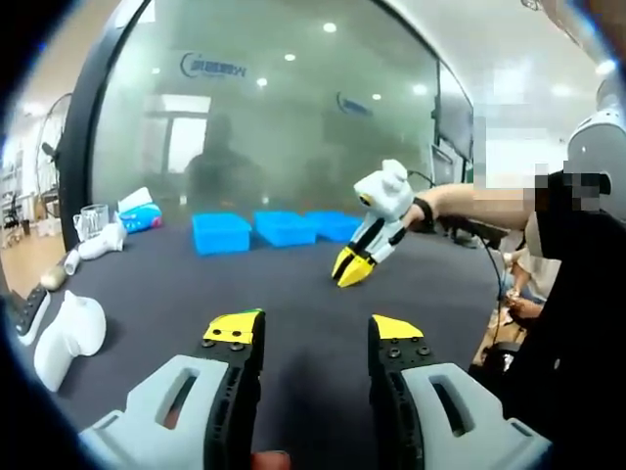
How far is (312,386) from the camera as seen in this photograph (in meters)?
0.136

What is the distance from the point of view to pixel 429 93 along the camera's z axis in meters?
1.134

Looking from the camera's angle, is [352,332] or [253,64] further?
[253,64]

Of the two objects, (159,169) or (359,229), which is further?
(159,169)

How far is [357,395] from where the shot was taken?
0.418ft

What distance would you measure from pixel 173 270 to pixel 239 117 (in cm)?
53.0

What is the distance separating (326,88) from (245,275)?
78.1 cm

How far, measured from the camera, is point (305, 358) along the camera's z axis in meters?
0.167

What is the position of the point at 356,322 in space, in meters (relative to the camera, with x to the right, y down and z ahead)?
(0.044, 0.113, 0.230)

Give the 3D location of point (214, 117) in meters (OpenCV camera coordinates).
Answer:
(-0.336, -0.352, 0.531)

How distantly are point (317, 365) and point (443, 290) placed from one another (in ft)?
0.904

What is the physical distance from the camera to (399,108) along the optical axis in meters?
0.987

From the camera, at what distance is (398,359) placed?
0.212 ft

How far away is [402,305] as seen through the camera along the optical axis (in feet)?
0.883

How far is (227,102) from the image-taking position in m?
0.536

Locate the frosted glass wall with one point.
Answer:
(292,118)

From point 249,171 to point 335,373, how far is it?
2.119 ft

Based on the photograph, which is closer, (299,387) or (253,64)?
(299,387)
